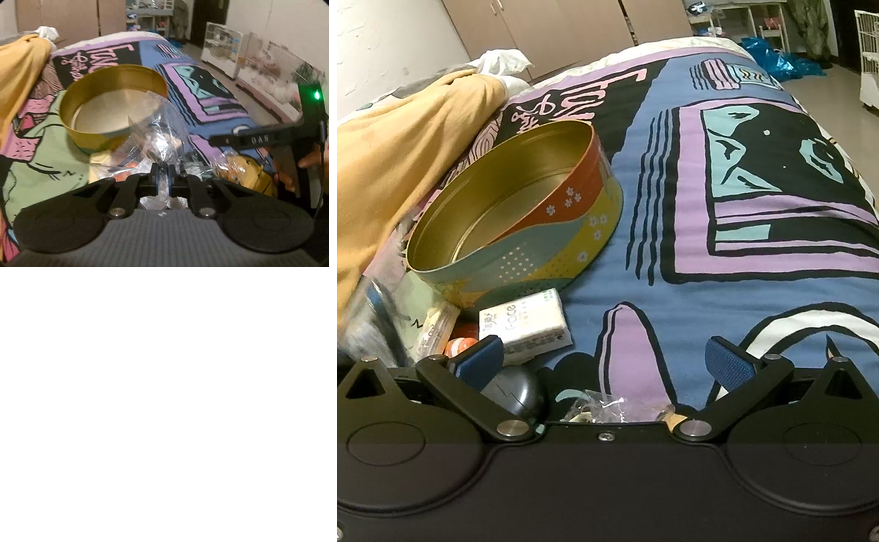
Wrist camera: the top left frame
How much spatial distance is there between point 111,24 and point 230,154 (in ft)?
7.483

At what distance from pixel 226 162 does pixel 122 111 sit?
29.4 centimetres

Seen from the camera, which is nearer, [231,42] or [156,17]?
[231,42]

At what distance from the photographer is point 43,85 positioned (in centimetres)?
47.7

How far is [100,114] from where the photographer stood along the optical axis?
398mm

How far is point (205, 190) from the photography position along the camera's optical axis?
0.078 m

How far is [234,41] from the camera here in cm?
145.9

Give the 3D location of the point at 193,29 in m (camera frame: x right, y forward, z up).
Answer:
(0.620, 2.575, 2.060)

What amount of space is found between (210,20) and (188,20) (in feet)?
2.181

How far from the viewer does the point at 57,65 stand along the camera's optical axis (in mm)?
596

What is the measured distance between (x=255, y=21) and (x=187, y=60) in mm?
1739

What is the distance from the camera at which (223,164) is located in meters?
0.292

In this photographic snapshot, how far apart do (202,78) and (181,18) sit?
2.818 metres

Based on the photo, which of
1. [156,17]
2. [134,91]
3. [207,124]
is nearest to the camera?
[207,124]

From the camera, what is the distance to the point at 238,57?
1.512 metres

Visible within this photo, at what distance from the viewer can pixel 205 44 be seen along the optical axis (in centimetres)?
185.9

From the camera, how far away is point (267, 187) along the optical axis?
249mm

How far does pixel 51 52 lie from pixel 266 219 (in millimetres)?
1157

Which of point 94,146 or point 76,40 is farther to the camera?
point 76,40

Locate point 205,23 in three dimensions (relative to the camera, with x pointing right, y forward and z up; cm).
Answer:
(78.5, 220.9, 195.6)

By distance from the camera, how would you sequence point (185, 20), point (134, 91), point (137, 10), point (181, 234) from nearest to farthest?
point (181, 234)
point (134, 91)
point (137, 10)
point (185, 20)

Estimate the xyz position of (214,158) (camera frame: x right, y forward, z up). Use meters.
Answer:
(0.112, 0.314, -0.060)

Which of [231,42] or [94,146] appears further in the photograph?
[231,42]
